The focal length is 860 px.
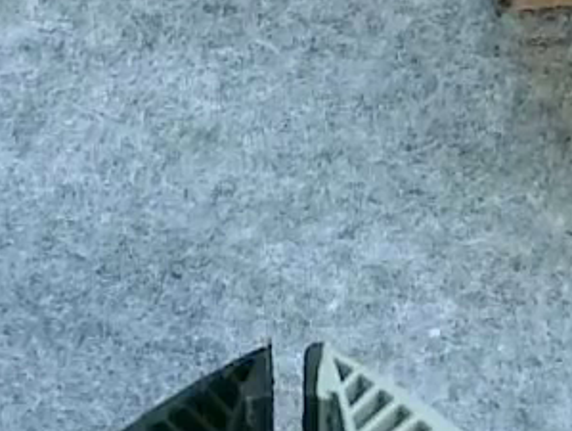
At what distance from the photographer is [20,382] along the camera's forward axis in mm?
163

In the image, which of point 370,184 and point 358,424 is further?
point 370,184

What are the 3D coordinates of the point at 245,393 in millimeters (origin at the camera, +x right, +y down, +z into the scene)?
(-6, 25, 119)

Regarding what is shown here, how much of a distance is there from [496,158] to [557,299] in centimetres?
2.9

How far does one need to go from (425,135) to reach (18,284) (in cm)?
8.2

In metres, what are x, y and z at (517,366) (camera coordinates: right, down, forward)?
(0.043, 0.028, 0.157)

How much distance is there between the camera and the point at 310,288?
0.161 m

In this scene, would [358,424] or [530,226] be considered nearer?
[358,424]

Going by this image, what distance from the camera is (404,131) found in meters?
0.164

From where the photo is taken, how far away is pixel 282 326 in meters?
0.160

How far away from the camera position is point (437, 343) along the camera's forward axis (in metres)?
0.158

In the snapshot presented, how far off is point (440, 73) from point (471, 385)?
0.195 ft

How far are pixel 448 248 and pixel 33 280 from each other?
79mm

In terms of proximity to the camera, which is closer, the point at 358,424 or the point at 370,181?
the point at 358,424

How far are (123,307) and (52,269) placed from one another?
0.016m

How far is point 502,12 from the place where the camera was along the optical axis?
168mm

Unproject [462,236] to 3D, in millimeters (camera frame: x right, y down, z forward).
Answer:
(33, 4, 160)

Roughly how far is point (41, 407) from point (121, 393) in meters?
0.015

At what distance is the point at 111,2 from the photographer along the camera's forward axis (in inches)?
6.90

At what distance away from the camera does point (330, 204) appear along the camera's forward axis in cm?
16.2

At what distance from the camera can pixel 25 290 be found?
0.542 ft
